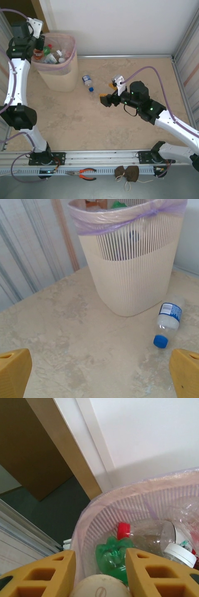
[INFO] fingertip plane to the loose bottle at (168, 319) (centimeters): 27
[INFO] the loose bottle at (168, 319) lateral offset from jaws (centimeters; use signs: + is right): 17
